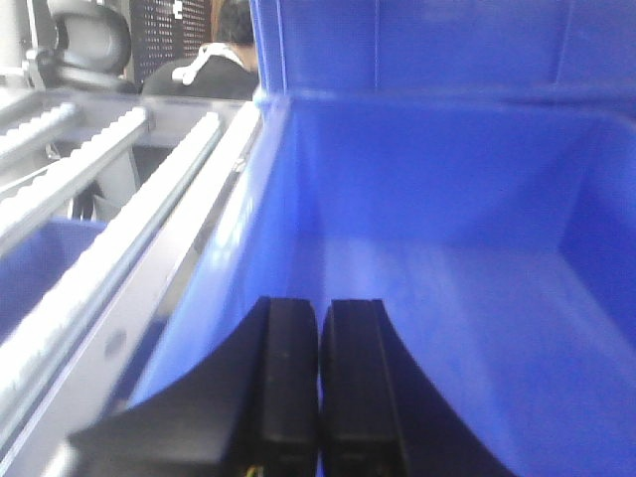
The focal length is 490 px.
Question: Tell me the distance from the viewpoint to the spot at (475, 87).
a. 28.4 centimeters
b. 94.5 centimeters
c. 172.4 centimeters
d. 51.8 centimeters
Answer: d. 51.8 centimeters

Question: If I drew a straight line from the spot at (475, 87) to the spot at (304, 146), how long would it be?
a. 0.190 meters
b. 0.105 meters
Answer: a. 0.190 meters

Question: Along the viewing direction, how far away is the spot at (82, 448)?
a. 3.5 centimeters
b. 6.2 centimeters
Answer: b. 6.2 centimeters

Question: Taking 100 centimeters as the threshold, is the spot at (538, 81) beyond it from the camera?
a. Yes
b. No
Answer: b. No

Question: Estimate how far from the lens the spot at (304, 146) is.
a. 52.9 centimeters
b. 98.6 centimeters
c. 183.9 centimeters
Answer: a. 52.9 centimeters

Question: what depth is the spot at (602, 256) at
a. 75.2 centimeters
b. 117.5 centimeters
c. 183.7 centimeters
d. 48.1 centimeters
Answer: d. 48.1 centimeters

